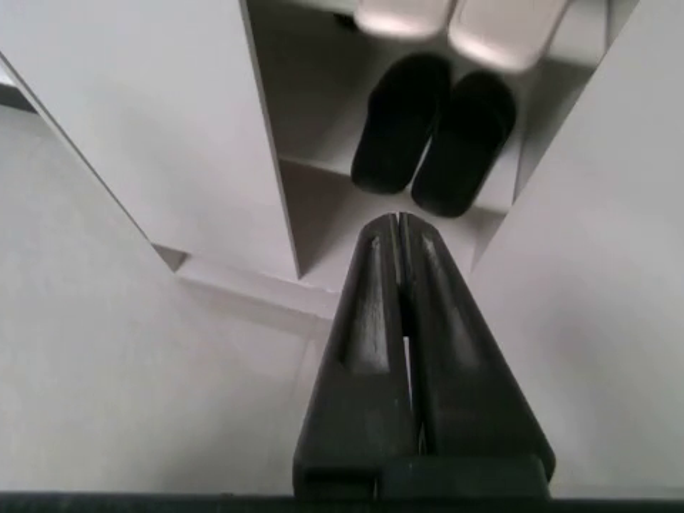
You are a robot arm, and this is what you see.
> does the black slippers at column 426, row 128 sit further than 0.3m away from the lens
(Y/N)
Y
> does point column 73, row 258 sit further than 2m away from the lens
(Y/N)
N
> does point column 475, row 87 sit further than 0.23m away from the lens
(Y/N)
Y
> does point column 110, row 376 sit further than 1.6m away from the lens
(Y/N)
N
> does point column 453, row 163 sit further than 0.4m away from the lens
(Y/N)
Y
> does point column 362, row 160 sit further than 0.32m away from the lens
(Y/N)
Y
